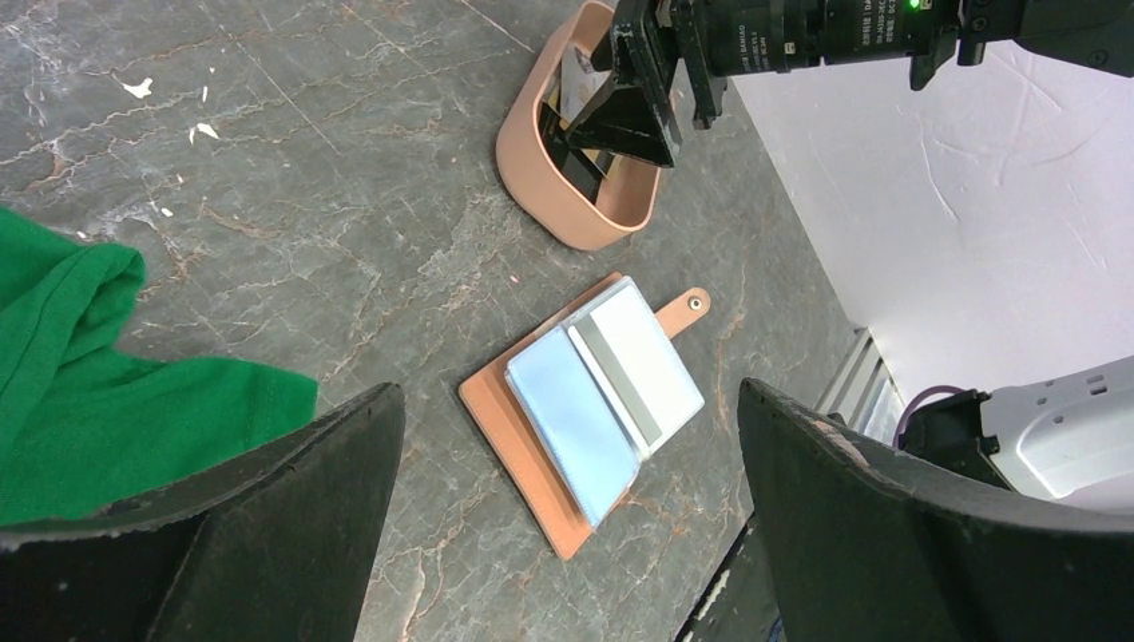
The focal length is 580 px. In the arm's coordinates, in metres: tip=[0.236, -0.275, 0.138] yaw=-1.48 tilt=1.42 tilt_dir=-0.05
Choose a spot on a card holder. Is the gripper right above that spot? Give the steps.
Card holder: at (494, 407)
Spot straight below the gripper: (360, 479)
Error right in the image ≈ 0.057 m
Error up in the image ≈ 0.042 m
Image right, in the arm's axes = (cos(yaw), sin(yaw)) = (cos(-1.48), sin(-1.48)) = (0.091, -0.996)
Image up, in the arm's axes = (-sin(yaw), cos(yaw)) = (0.996, 0.091)
Move = error right × image right + error up × image up = 0.057 × (0.091, -0.996) + 0.042 × (0.996, 0.091) = (0.047, -0.053) m
New position = tip + move = (0.236, -0.275) + (0.047, -0.053) = (0.283, -0.328) m
Length of the move = √(0.047² + (-0.053)²) = 0.071 m
Lined up (within 0.02 m)? 0.071 ≥ 0.02, so no
